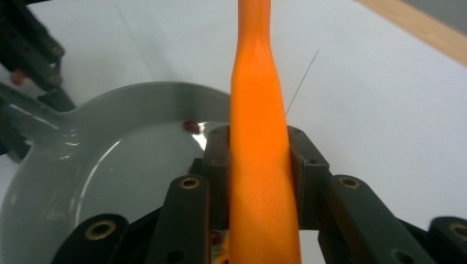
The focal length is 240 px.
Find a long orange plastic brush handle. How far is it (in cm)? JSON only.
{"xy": [264, 243], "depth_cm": 7.1}
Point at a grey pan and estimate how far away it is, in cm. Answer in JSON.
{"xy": [113, 147], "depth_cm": 19.9}
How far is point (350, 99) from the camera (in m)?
0.230
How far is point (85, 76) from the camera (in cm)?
24.3
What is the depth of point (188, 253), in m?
0.047
